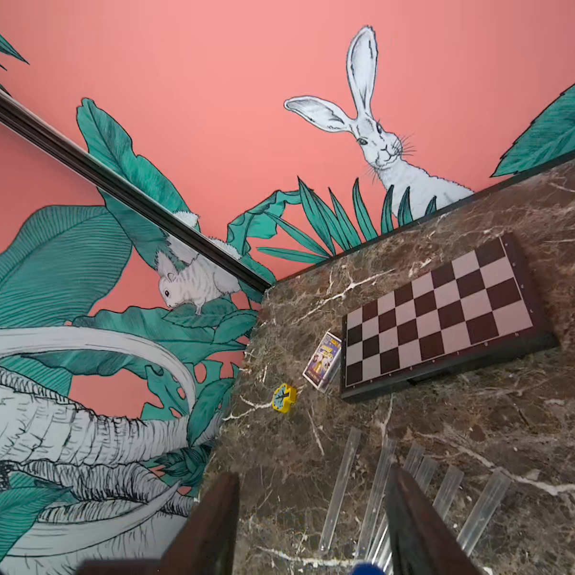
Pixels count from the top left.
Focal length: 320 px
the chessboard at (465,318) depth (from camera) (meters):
0.397
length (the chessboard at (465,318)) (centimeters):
27.3
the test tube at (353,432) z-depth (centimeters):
46.4
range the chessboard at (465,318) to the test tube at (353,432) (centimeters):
21.4
